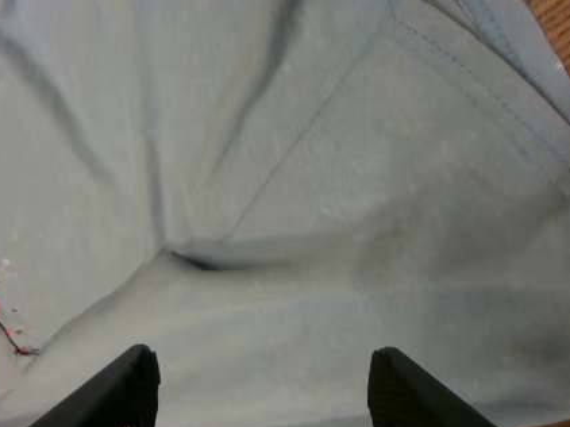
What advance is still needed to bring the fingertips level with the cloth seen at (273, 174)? About 120 mm, forward only.
